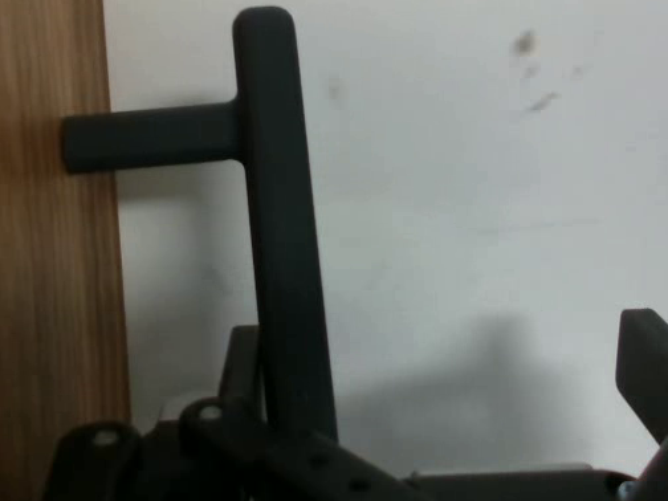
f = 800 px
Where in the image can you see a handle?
x=280, y=222
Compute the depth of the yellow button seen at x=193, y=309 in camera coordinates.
I don't see any yellow button in this image.
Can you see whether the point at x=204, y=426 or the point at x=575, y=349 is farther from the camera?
the point at x=575, y=349
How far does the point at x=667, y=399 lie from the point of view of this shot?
~16.1 centimetres
